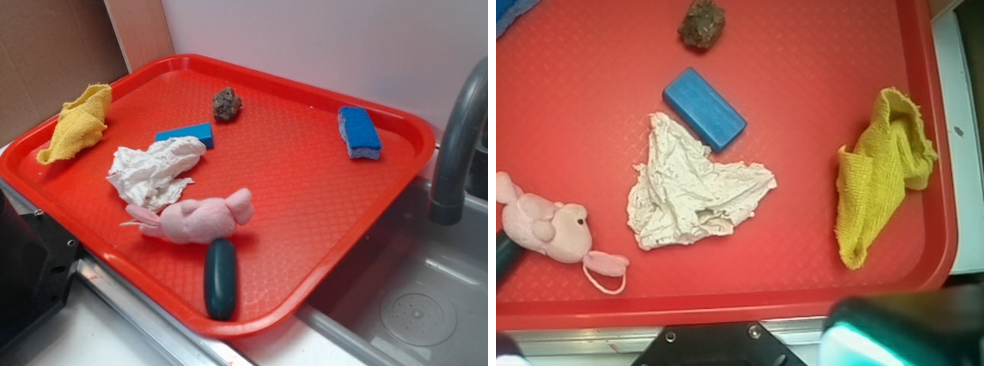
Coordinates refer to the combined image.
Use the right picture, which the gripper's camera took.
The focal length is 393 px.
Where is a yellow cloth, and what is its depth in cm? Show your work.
Location: (882, 171)
Endpoints: (835, 235), (920, 115)
Apparent size = √((920 − 835)² + (235 − 115)²) = 147 px
True size ≈ 10.2 cm
Distance from the camera = focal length × true size / apparent size = 393 × 10.2 / 147 = 27.3 cm
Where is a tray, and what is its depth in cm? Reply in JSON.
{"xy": [821, 34], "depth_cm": 30.7}
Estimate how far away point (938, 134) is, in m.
0.286
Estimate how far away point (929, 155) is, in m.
0.268
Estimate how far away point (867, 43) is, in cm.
30.7
